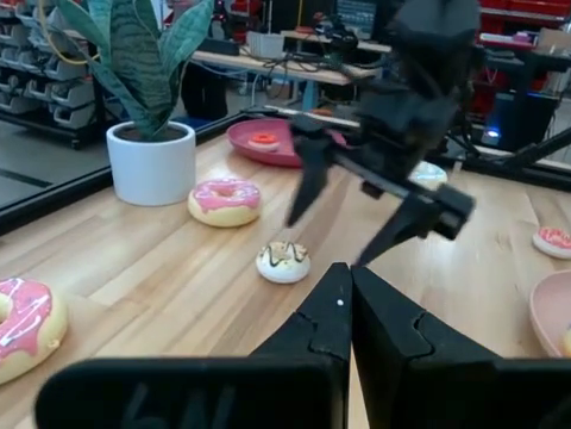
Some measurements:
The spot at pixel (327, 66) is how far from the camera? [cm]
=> 226.0 cm
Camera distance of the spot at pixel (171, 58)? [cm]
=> 42.7 cm
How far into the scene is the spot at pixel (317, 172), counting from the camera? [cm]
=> 34.5 cm
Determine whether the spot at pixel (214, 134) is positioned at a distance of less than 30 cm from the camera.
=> no
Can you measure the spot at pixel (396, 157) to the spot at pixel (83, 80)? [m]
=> 3.238 m
